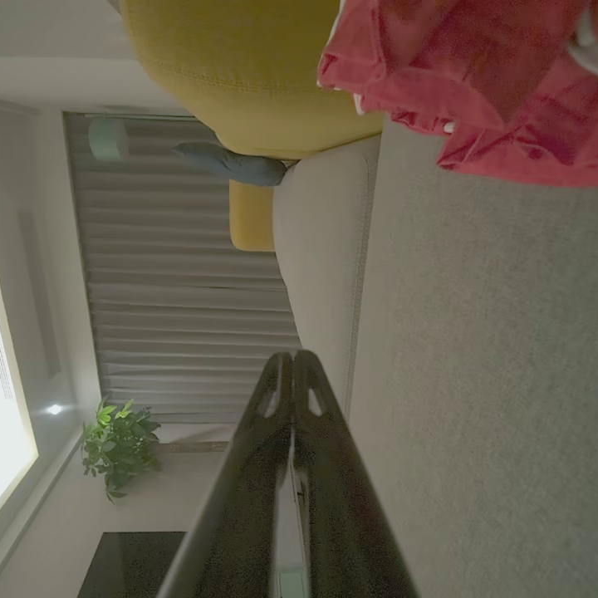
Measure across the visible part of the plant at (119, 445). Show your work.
Physical span ≈ 68.1 cm
Opposite edges: (86, 472), (151, 421)
Span in pixels = sqrt((151 - 86)^2 + (472 - 421)^2) = 83 px
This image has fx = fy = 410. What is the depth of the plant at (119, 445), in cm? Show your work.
Distance from the camera = focal length * physical span / span in pixels = 410 * 68.1 / 83 = 336.4 cm
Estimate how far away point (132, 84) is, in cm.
211.2
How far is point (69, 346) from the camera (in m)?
3.88
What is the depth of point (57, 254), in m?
3.54
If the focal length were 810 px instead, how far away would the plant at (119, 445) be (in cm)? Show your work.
Distance from the camera = focal length * physical span / span in pixels = 810 * 68.1 / 83 = 664.6 cm
